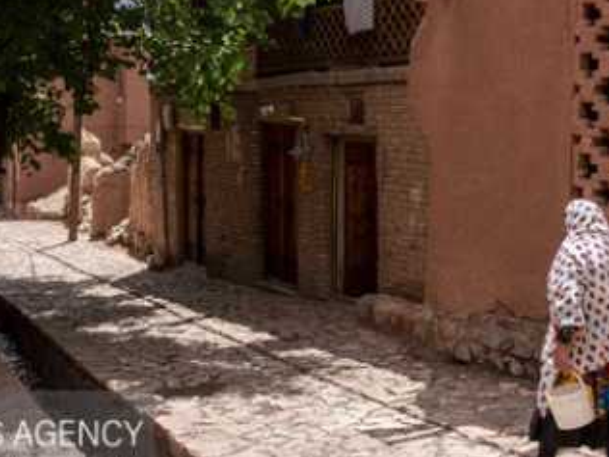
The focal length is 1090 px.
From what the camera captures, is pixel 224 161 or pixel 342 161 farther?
pixel 224 161

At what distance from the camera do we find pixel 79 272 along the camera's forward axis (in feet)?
57.7

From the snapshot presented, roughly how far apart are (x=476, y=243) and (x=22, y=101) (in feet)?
15.4

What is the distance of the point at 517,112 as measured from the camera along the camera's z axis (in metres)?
8.60

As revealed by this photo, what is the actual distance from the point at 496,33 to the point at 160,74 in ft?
11.4

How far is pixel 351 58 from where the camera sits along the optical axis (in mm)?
13087

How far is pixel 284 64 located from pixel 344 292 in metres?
3.31

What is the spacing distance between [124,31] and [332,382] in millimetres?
4169

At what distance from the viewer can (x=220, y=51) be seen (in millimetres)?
10610

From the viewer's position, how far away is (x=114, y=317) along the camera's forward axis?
42.0ft

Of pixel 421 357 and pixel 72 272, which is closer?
pixel 421 357

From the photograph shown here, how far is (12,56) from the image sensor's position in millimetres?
9772

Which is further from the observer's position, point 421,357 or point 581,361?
point 421,357

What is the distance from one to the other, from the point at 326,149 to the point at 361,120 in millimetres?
942

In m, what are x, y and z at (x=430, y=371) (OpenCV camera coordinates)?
(1.07, 1.21, 9.28)

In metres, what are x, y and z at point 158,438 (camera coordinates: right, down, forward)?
(-1.04, 1.51, 7.89)

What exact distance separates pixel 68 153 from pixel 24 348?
3.39m

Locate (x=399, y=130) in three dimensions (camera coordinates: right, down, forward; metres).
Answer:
(1.06, -1.09, 12.10)

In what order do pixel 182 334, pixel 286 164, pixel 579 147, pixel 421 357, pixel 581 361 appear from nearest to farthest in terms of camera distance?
pixel 581 361
pixel 579 147
pixel 421 357
pixel 182 334
pixel 286 164

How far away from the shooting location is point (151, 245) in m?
18.8

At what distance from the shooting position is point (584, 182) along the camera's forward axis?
322 inches

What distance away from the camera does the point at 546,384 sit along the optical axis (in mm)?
5618

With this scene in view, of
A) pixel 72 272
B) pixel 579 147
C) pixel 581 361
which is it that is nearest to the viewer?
pixel 581 361
